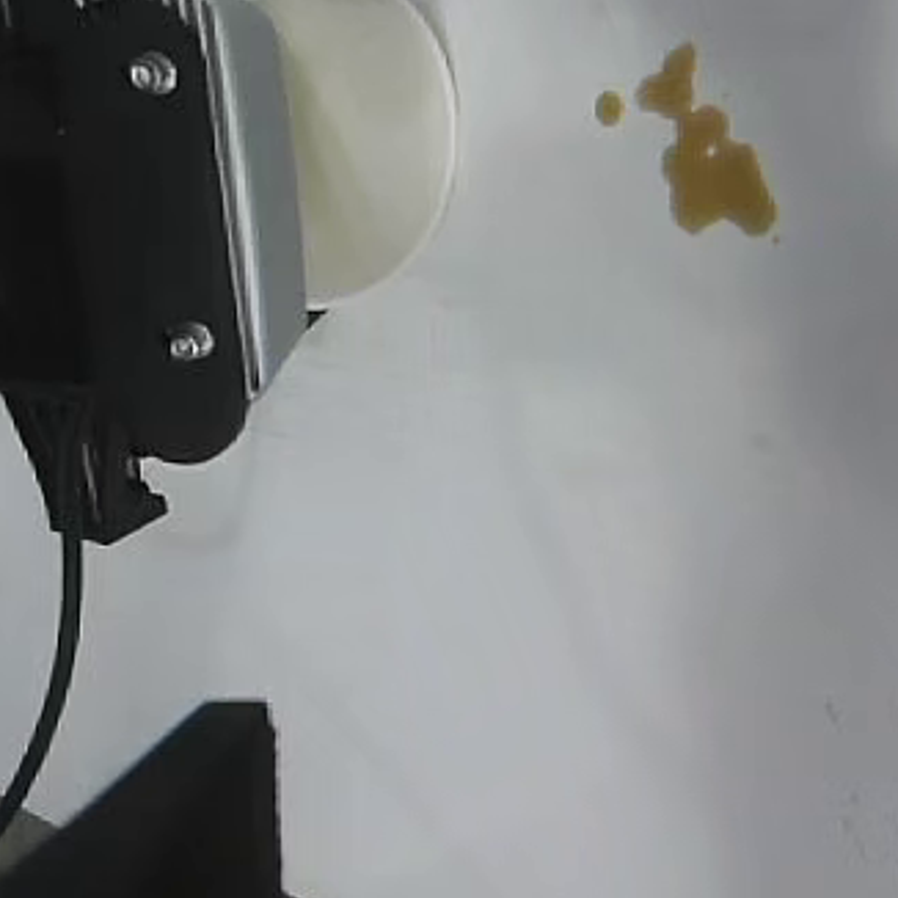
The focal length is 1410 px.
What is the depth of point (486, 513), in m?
0.389
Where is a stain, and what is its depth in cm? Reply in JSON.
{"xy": [714, 177], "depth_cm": 34.2}
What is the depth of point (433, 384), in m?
0.395
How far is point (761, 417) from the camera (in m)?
0.339
